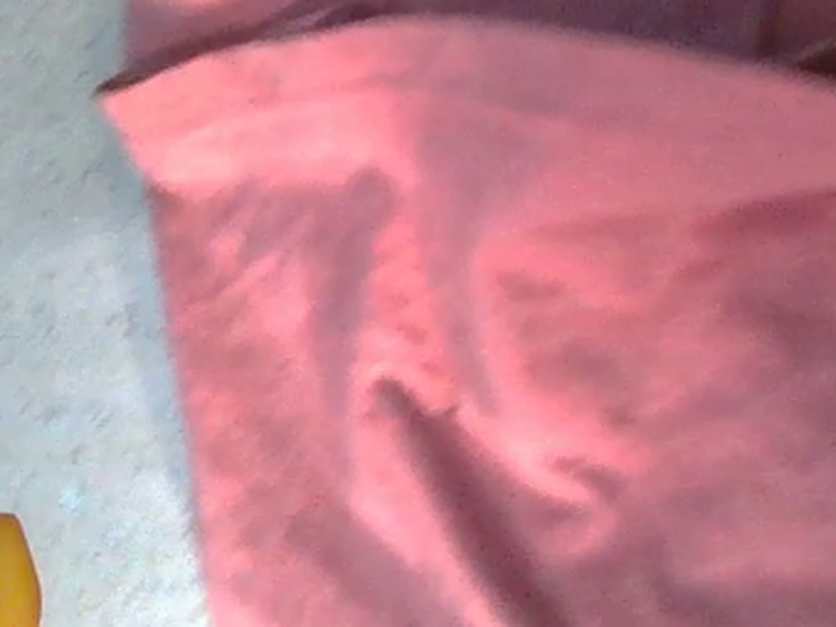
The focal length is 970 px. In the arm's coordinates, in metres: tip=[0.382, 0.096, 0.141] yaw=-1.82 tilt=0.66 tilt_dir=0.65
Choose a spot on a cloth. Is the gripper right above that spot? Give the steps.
Cloth: at (753, 280)
Going straight down, the gripper lands at: (829, 330)
Offset right in the image ≈ -0.017 m
Offset up in the image ≈ 0.009 m
Image right, in the arm's axes = (cos(yaw), sin(yaw)) = (cos(-1.82), sin(-1.82)) = (-0.247, -0.969)
Image up, in the arm's axes = (-sin(yaw), cos(yaw)) = (0.969, -0.247)
Move = offset right × image right + offset up × image up = -0.017 × (-0.247, -0.969) + 0.009 × (0.969, -0.247) = (0.013, 0.014) m
Target = tip + move = (0.382, 0.096) + (0.013, 0.014) = (0.395, 0.110) m
Distance to move = √(0.013² + 0.014²) = 0.019 m
Lined up (within 0.02 m)? 0.019 < 0.02, so yes
